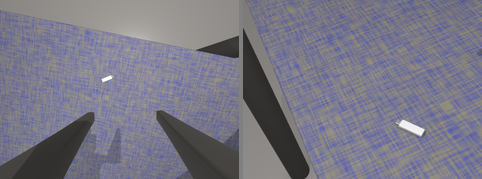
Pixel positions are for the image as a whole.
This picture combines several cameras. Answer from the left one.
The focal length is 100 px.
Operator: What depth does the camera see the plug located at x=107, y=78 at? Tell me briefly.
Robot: It's about 38.0 centimetres away.
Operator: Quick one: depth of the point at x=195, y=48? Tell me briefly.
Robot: It's about 115.9 centimetres away.
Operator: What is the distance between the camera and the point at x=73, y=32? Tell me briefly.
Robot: The depth is 36.8 centimetres.
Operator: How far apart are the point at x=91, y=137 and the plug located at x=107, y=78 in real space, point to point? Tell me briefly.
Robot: About 25.3 centimetres, straight-line.
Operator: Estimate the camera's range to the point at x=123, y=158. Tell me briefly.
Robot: Its depth is about 43.6 centimetres.
